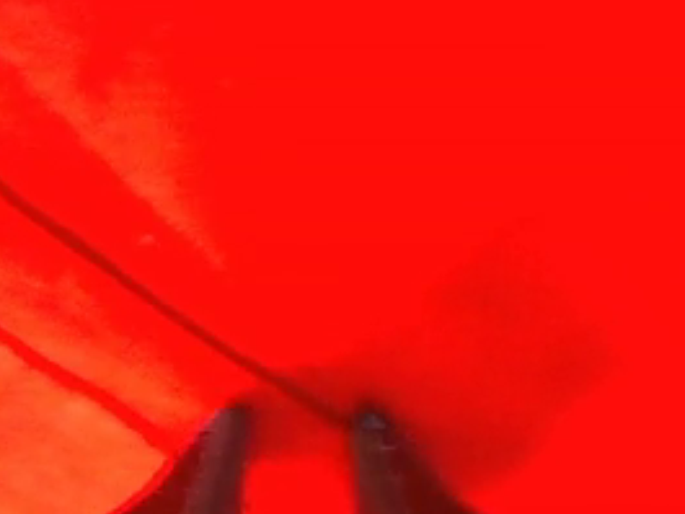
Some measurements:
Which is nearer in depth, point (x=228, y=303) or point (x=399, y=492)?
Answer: point (x=399, y=492)
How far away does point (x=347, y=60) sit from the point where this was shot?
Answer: 5.0 inches
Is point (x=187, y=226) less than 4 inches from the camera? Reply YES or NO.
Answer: NO
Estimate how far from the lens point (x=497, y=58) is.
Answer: 4.9 inches
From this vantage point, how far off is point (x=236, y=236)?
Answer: 5.3 inches
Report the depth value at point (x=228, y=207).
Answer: 5.3 inches
